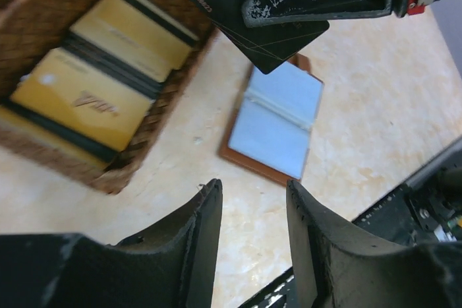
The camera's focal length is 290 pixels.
Operator: Is the woven three-compartment basket located at (21, 21) positioned to the left or right of the gripper in this frame?
Robot: Left.
Operator: please estimate depth for the woven three-compartment basket located at (21, 21)
I need it in millimetres.
Robot: 180 mm.
Operator: How far do I shift left or right to line up with the dark card located at (269, 43), in millimetres?
Robot: 10 mm right.
Operator: Determine if the end effector, advanced 60 mm along its pointing direction, would still be short of the dark card located at (269, 43). True or false?
Robot: True.
